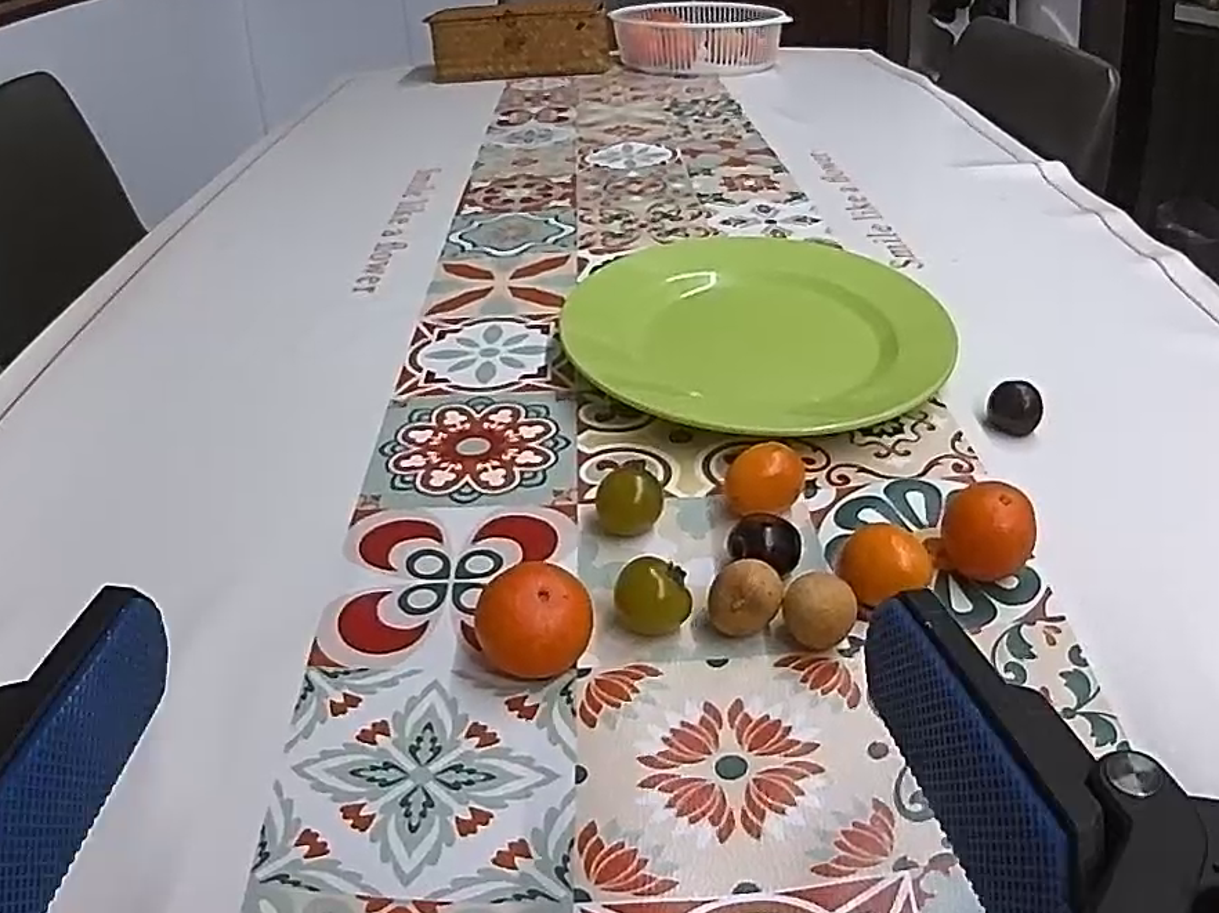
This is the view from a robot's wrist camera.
Input: Quick one: the orange at [536, 613] or the wicker box at [536, 35], which is farther out from the camera?
Output: the wicker box
Input: Looking at the orange at [536, 613], how wide is it?
Output: ~3.9 cm
Input: The green plate or the green fruit at [651, 589]: which one is farther away from the camera?
Output: the green plate
